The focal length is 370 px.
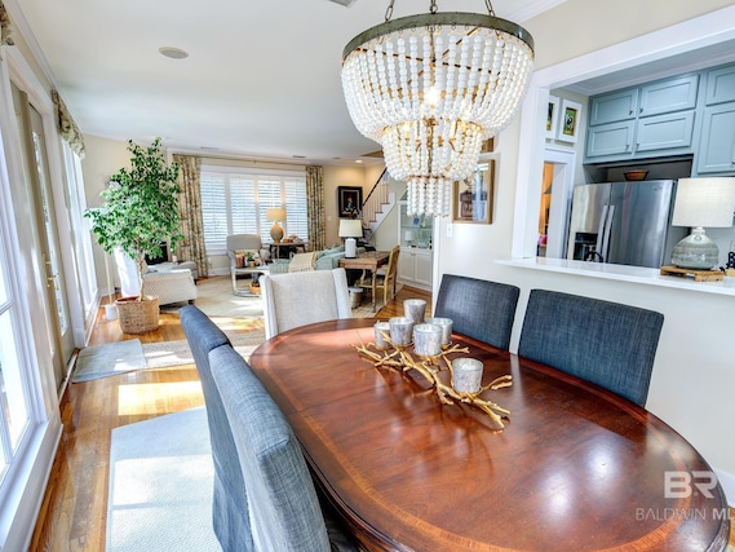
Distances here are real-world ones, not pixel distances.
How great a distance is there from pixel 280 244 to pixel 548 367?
6.86 meters

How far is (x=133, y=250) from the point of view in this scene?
4.06 meters

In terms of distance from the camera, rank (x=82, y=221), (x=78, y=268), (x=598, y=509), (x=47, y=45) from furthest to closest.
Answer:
(x=82, y=221)
(x=78, y=268)
(x=47, y=45)
(x=598, y=509)

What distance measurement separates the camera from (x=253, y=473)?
0.71 meters

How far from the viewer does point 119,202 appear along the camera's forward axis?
3879 millimetres

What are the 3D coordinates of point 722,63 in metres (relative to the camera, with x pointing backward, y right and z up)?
(-2.80, 2.72, 1.62)

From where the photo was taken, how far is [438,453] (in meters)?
0.96

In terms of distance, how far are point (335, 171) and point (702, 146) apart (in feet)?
24.5

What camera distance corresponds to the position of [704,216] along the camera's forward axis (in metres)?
1.70

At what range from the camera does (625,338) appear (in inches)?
52.5

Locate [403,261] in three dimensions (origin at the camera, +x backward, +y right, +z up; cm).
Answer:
(-696, 68, 27)

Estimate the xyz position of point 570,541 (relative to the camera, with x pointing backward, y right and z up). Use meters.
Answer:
(-0.69, 0.38, -0.50)

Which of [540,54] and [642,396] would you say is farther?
[540,54]

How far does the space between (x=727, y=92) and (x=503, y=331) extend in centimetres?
283

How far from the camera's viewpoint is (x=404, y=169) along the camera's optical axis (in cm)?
151

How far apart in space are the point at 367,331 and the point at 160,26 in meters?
2.48

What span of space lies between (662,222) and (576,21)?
1.81 metres

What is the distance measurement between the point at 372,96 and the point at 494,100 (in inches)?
16.9

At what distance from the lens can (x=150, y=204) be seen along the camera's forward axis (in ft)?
12.9

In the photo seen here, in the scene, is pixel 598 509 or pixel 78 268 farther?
pixel 78 268

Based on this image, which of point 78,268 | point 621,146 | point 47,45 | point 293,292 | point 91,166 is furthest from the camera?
point 91,166

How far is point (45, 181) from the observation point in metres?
3.24

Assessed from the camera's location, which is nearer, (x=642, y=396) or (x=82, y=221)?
(x=642, y=396)
